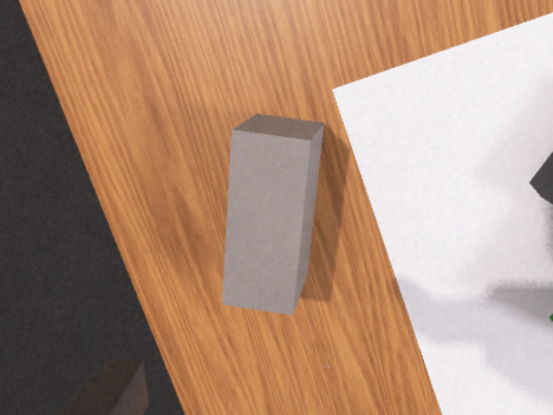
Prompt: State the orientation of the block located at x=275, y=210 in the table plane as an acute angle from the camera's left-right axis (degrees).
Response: 85

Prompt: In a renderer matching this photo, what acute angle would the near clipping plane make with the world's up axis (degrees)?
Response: 69

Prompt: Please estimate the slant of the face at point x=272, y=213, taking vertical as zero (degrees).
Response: 90

